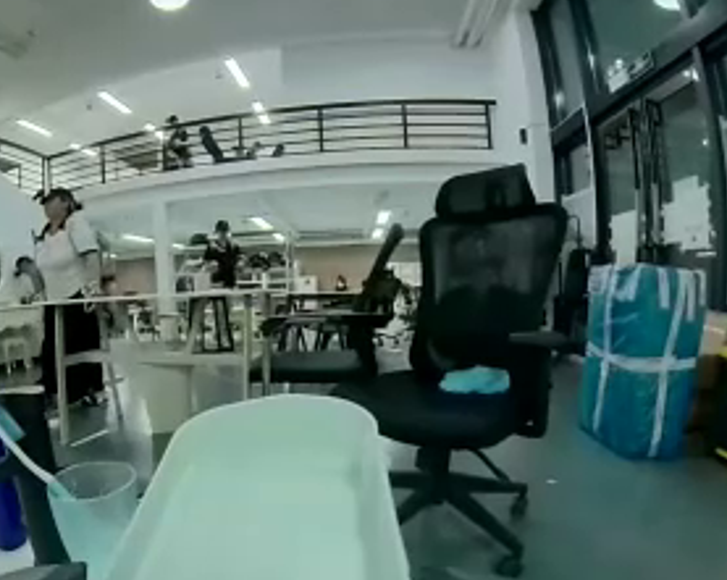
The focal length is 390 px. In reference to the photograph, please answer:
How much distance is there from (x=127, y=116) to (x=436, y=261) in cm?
684.4

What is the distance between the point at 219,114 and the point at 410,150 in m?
3.072

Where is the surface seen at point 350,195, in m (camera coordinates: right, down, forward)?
(-0.165, -1.370, 5.862)

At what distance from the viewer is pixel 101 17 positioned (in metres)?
4.622

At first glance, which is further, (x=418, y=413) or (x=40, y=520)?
(x=418, y=413)

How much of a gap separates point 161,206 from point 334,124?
275.3cm

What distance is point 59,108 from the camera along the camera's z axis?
5432 millimetres

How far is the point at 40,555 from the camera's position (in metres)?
0.222

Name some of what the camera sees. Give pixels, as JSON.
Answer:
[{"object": "tray", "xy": [258, 555]}]

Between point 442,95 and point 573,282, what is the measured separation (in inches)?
129.39

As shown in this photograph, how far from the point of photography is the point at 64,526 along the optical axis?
21.8 centimetres

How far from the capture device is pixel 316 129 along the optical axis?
5.663 metres

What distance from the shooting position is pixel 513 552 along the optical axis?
894mm

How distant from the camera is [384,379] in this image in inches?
49.33

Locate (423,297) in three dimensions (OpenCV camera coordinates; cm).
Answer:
(20.9, 2.5, 140.8)

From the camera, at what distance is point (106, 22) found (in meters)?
4.719

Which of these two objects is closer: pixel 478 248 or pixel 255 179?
pixel 478 248

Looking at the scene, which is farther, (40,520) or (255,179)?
(255,179)
